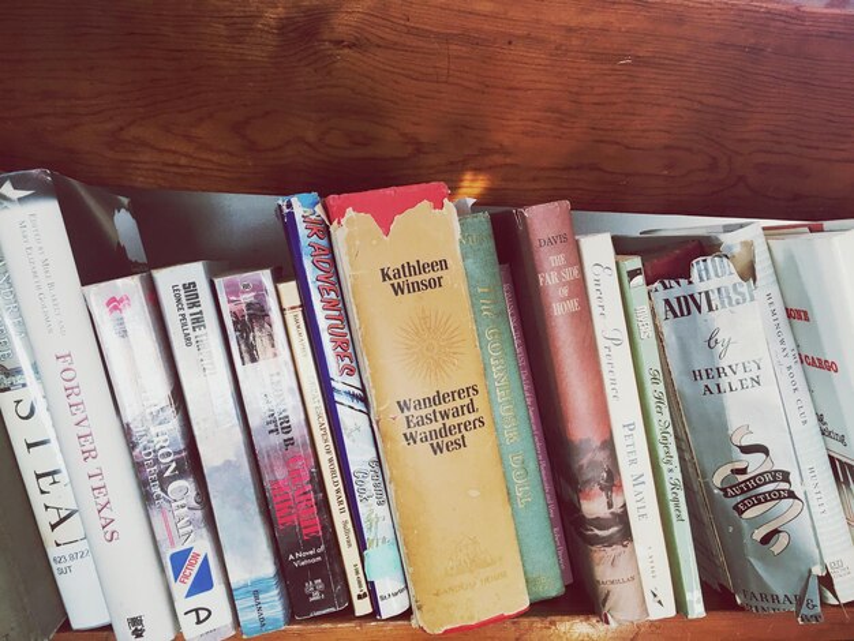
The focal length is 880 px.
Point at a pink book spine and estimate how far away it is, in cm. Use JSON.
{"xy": [536, 423], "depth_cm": 49.8}
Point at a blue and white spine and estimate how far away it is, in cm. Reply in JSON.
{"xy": [344, 398], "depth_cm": 46.2}
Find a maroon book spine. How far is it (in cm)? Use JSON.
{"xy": [570, 401], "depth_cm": 46.9}
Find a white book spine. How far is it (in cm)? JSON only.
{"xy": [628, 422], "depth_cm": 47.6}
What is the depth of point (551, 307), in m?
0.464
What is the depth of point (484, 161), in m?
0.542
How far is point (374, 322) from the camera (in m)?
0.445
